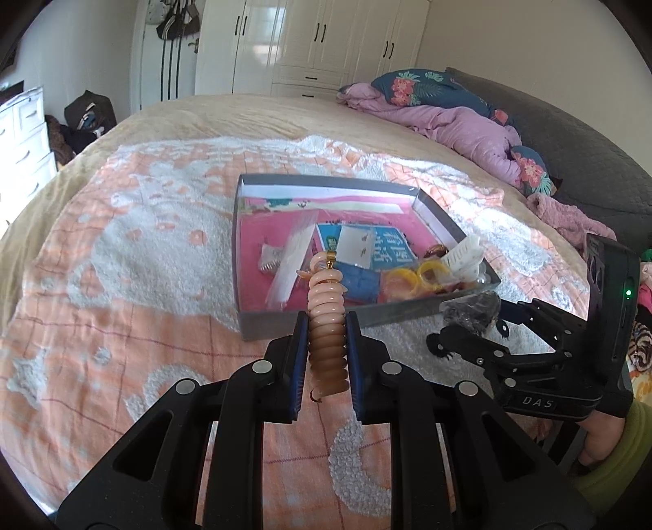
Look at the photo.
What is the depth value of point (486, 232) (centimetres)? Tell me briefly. The depth is 43.9 cm.
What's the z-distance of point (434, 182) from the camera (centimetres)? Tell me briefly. Estimated at 53.3 cm.
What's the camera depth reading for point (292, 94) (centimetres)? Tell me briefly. It's about 220.3 cm away.
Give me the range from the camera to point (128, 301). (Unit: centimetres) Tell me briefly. It's about 17.8 cm away.
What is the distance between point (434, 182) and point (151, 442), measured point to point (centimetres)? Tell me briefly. Around 62.3 cm.
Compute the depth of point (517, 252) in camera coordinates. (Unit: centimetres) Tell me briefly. Around 40.5 cm.
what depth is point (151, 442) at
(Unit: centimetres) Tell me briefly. Point (151, 442) sits about 4.3 cm away.
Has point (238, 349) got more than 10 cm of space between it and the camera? Yes
